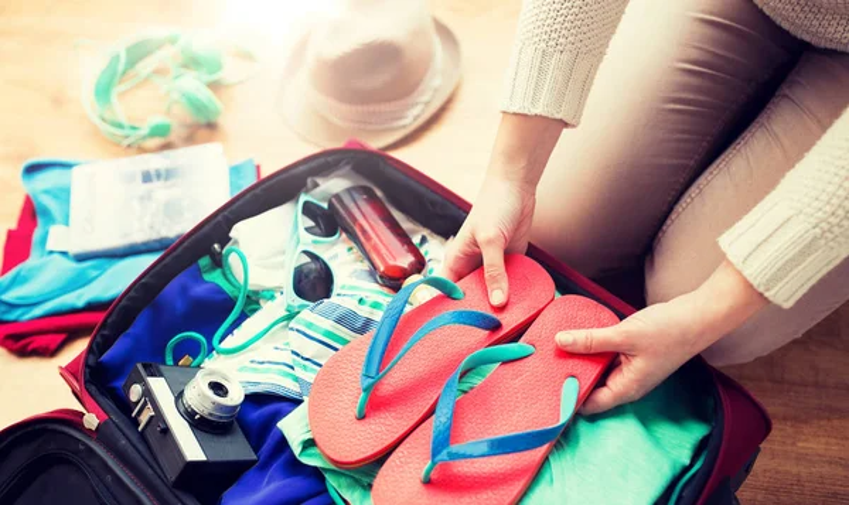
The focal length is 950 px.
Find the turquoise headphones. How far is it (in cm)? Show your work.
Position in the image: (173, 85)
Endpoints: (87, 112), (249, 51)
Apparent span = sqrt((249 - 87)^2 + (112 - 51)^2) = 173 px
Physical span ≈ 24.0 cm
Depth = focal length * physical span / apparent span = 950 * 24.0 / 173 = 131.8 cm
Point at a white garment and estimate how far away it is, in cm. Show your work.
Position in the image: (324, 316)
Endpoints: (242, 386), (381, 194)
Apparent span = sqrt((381 - 242)^2 + (386 - 194)^2) = 237 px
Physical span ≈ 23.1 cm
Depth = focal length * physical span / apparent span = 950 * 23.1 / 237 = 92.6 cm
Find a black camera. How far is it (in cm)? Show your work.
Position in the image: (191, 425)
Endpoints: (147, 364), (232, 483)
Apparent span = sqrt((232 - 147)^2 + (483 - 364)^2) = 146 px
Physical span ≈ 12.5 cm
Depth = focal length * physical span / apparent span = 950 * 12.5 / 146 = 81.3 cm
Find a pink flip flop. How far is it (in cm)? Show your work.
Position in the image: (420, 357)
Endpoints: (316, 439), (536, 263)
Apparent span = sqrt((536 - 316)^2 + (439 - 263)^2) = 282 px
Physical span ≈ 25.0 cm
Depth = focal length * physical span / apparent span = 950 * 25.0 / 282 = 84.2 cm
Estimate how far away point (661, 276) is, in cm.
94.9
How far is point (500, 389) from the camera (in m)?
0.840
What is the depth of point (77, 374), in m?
0.882
